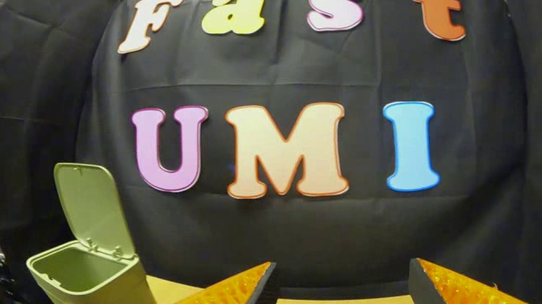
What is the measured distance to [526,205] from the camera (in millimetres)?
655

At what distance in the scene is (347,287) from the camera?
77.5cm

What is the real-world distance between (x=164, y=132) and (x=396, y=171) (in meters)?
0.722

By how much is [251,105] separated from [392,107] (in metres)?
0.416

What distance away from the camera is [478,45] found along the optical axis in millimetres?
696

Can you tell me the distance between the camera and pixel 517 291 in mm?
610

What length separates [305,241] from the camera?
77.6 centimetres

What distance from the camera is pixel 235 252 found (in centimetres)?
80.3

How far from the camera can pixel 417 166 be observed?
2.395ft

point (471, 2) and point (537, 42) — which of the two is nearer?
point (537, 42)

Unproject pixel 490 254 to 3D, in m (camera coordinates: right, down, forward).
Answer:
(0.776, 0.432, 0.688)

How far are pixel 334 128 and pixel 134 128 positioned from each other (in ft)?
2.158

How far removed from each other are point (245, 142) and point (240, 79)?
21.7 centimetres

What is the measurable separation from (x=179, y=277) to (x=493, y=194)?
1149 mm

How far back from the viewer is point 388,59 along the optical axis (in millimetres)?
753

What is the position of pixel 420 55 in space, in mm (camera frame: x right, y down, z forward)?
(460, -369, 737)

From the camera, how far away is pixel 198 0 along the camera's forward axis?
85.4cm

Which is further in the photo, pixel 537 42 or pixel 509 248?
pixel 509 248

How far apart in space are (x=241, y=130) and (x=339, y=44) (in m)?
0.428

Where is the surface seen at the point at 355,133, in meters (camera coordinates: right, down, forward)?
(0.242, -0.063, 0.760)
